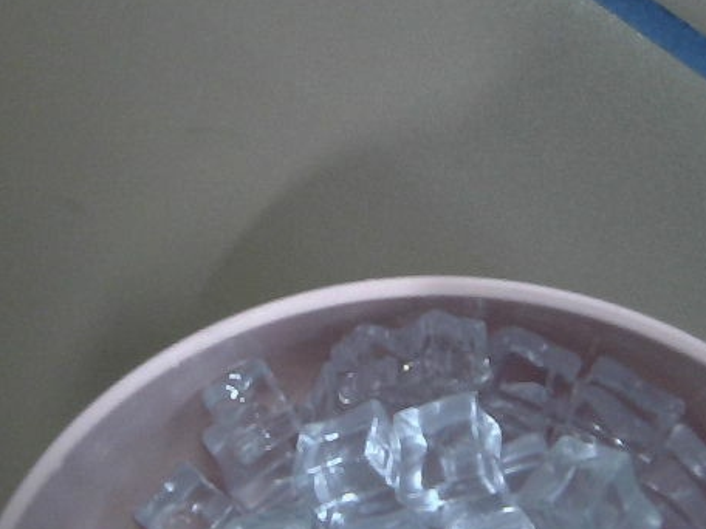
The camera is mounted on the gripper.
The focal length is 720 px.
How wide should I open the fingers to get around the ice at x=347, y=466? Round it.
3 centimeters.
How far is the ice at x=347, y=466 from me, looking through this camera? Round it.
17 centimeters.
